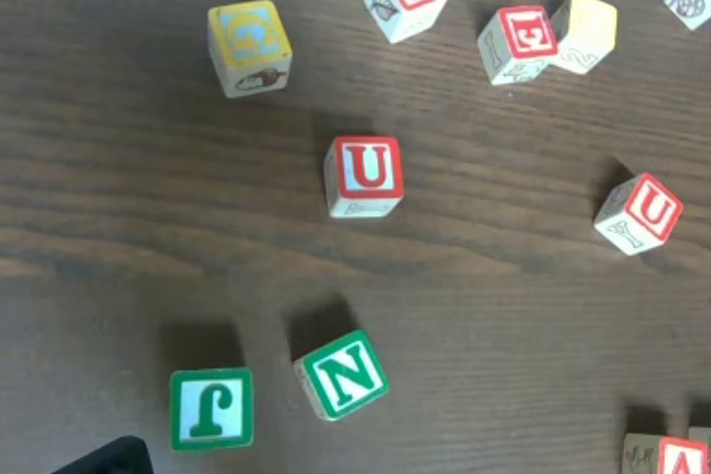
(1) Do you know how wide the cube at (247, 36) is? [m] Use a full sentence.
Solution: The cube at (247, 36) is roughly 0.035 meters across.
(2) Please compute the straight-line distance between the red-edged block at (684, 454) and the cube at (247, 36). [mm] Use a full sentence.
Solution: The segment joining the red-edged block at (684, 454) and the cube at (247, 36) has a length of 290 millimeters.
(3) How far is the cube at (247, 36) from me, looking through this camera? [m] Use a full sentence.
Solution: In this image, the depth of the cube at (247, 36) is roughly 0.269 meters.
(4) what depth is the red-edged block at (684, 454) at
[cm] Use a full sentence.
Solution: The red-edged block at (684, 454) lies at roughly 30.0 centimeters from the camera.
